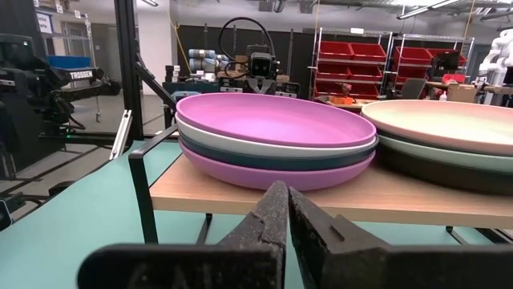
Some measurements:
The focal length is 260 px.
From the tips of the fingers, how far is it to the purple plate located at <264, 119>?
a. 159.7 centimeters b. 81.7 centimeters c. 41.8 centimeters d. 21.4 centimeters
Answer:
d
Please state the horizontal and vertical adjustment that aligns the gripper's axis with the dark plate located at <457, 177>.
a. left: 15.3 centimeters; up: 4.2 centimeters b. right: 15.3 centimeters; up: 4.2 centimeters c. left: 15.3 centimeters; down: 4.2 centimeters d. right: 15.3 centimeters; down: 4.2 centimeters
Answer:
d
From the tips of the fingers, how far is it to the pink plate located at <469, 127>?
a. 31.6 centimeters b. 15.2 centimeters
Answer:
a
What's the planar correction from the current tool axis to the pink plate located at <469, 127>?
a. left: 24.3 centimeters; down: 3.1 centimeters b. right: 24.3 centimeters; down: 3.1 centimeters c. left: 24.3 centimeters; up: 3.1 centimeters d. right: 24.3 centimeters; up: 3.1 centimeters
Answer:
b
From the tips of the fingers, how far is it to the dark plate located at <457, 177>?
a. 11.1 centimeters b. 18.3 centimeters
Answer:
b
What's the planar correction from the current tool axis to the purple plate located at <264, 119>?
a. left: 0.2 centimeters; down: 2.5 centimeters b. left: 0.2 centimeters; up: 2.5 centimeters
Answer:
a
